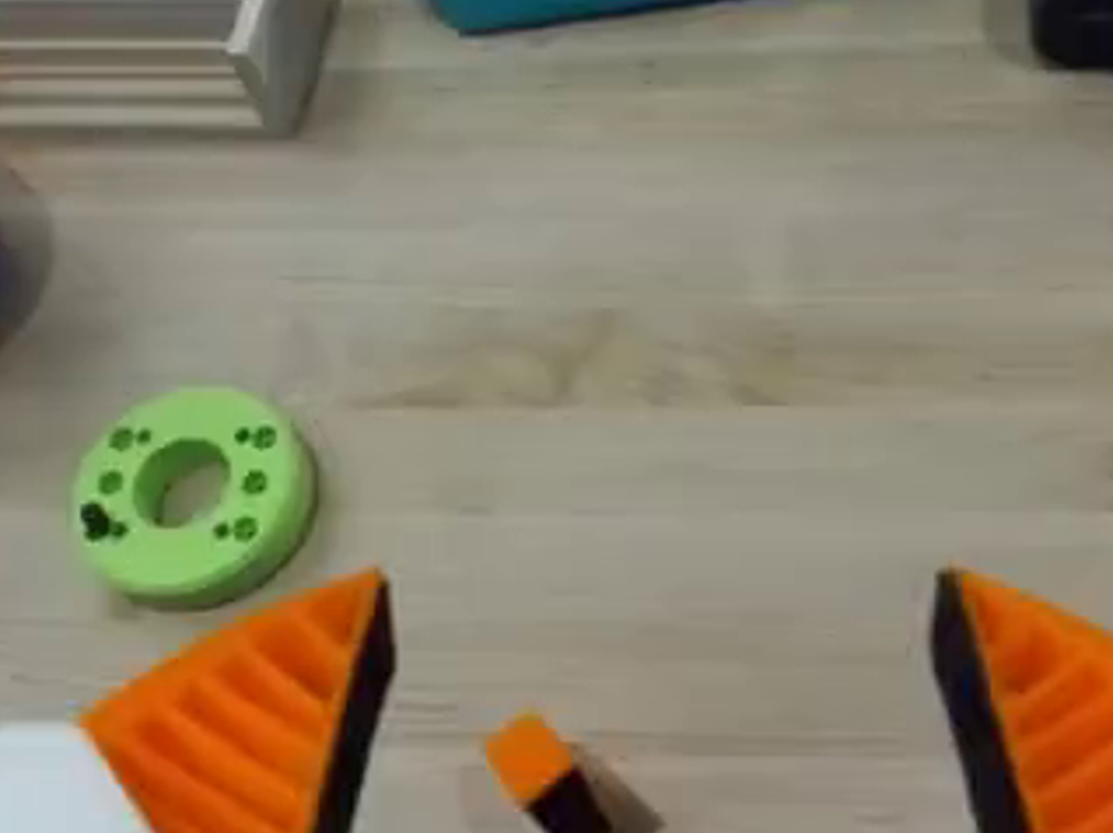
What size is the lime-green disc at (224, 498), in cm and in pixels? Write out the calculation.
Physical size ≈ 9.1 cm
Edges: (75, 498), (313, 498)
Size in pixels = 313 - 75 = 238 px
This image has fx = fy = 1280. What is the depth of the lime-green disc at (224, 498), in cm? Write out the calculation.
Distance from the camera = focal length × physical size / size in pixels = 1280 × 9.1 / 238 = 48.9 cm
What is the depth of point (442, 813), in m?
0.436
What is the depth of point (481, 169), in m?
0.555
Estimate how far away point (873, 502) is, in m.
0.468
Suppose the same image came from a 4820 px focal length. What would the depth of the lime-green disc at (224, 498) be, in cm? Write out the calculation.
Distance from the camera = focal length × physical size / size in pixels = 4820 × 9.1 / 238 = 184.3 cm
